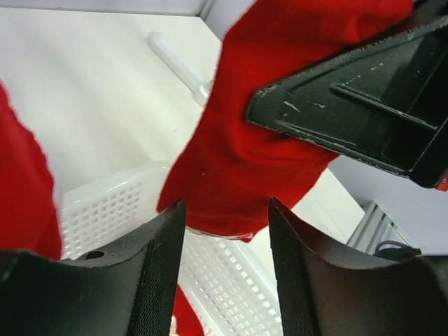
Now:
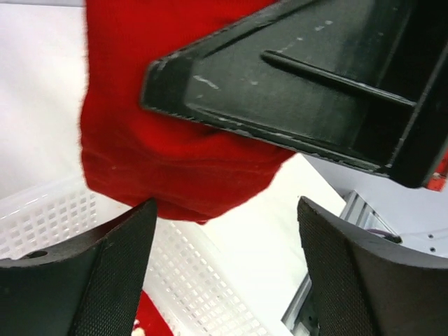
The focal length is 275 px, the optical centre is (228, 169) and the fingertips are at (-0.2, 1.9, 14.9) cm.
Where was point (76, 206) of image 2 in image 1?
[124, 201]
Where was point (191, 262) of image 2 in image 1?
[227, 266]
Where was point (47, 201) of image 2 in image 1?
[103, 195]
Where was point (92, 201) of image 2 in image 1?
[136, 197]
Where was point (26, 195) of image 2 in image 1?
[88, 188]
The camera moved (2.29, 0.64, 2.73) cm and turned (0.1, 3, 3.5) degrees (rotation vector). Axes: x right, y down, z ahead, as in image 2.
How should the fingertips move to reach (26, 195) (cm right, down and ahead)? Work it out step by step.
Same point in image 1: (88, 188)
Lens distortion: small
Corrected for the turn = (88, 188) rotated by (-0.1, -3, -3.5) degrees = (71, 198)
Disparity in x = 71 - 26 = 45 px
Pixels from centre = 71 - 228 = -157 px
Depth = (focal length × move right - pixels from centre × move ahead) / disparity = (275 × 2.29 - (-157) × 2.73) / 45 = (629.75 - (-428.61)) / 45 = 1058.36 / 45 = 23.5 cm
Right of the camera ≈ -17.5 cm
Down from the camera ≈ 2.3 cm
From the fingertips = (right, down, depth) - fingertips = (-17.5, 2.3, 23.5) - (-0.2, 1.9, 14.9) = (-17.3, 0.4, 8.6) cm
Is that point where the fingertips would close? no
